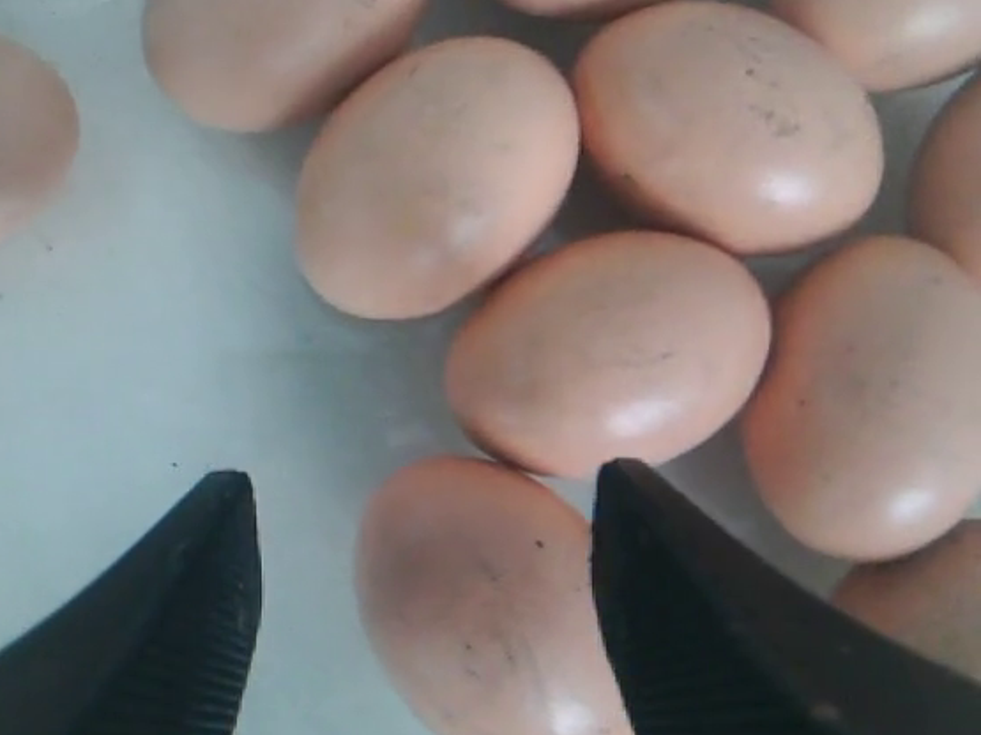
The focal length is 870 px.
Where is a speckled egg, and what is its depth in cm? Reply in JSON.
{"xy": [727, 122], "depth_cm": 14.5}
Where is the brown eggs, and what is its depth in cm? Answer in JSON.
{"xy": [485, 613], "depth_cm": 13.2}
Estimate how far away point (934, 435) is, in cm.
14.2
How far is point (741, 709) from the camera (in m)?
0.072
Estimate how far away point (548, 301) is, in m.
0.143
